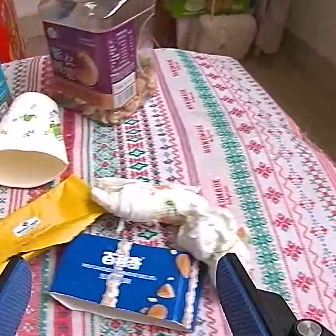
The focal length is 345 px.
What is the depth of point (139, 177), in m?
0.314
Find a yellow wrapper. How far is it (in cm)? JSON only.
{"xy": [33, 231], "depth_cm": 27.4}
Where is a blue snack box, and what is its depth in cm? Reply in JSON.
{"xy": [127, 290], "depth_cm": 22.8}
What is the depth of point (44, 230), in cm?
27.4
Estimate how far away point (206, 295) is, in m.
0.238
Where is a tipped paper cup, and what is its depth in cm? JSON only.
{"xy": [24, 147], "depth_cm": 28.5}
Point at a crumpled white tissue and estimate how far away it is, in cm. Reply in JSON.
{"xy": [175, 211], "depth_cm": 26.5}
